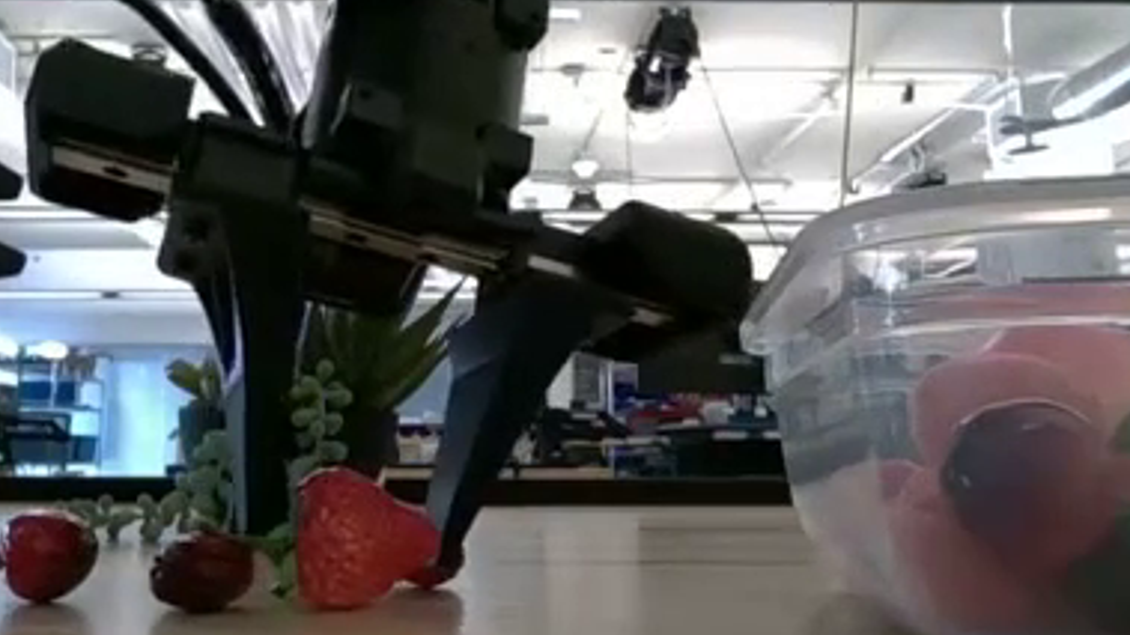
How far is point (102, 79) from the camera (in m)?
0.204
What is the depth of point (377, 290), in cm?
32.1
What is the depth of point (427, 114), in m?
0.235
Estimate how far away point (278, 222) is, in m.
0.214
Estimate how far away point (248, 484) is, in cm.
21.9
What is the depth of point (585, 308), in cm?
24.0
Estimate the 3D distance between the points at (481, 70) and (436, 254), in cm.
4.9
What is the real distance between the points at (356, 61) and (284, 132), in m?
0.033
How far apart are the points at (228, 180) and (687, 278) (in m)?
0.117
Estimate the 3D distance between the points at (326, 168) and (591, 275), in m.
0.078
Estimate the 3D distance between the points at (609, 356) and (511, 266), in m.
0.063
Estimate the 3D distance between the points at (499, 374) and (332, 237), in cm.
9.0
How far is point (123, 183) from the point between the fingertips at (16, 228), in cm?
20.3
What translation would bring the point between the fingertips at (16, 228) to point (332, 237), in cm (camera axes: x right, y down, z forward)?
15.5, 1.9, -13.0
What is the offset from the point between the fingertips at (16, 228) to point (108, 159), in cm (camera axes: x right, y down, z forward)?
11.0, 0.9, -19.9
